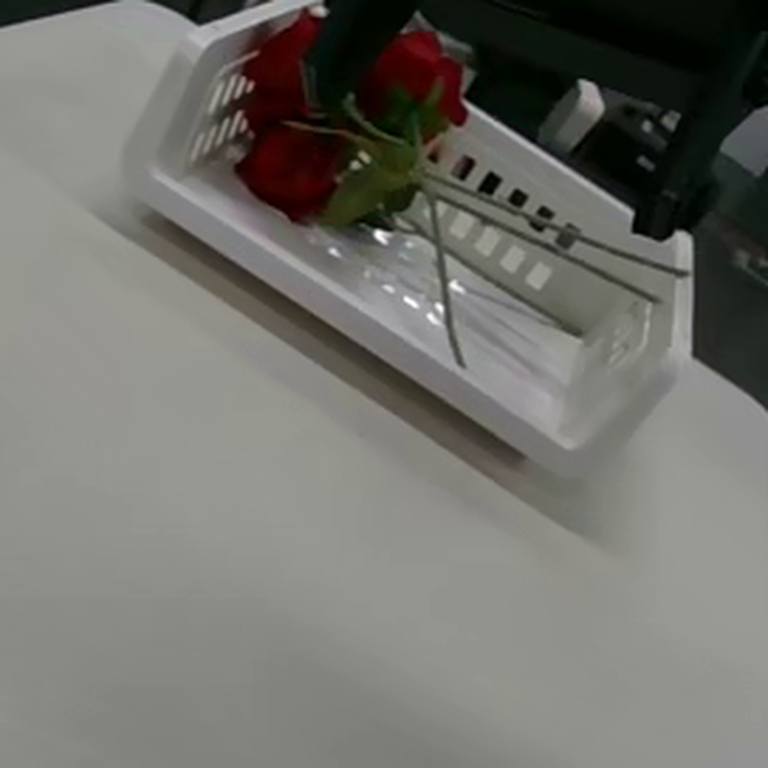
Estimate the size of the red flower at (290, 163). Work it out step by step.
Real size ~ 6.7 cm
Edges: (252, 141), (332, 188)
Size in pixels = sqrt((332 - 252)**2 + (188 - 141)**2) = 93 px
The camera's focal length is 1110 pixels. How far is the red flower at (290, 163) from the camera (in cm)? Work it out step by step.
Distance from the camera = focal length * real size / size in pixels = 1110 * 6.7 / 93 = 80.0 cm
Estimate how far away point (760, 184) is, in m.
4.834
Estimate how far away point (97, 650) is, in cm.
45.0
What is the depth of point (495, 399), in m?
0.689
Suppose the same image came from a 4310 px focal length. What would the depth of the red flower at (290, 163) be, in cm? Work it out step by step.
Distance from the camera = focal length * real size / size in pixels = 4310 * 6.7 / 93 = 310.5 cm
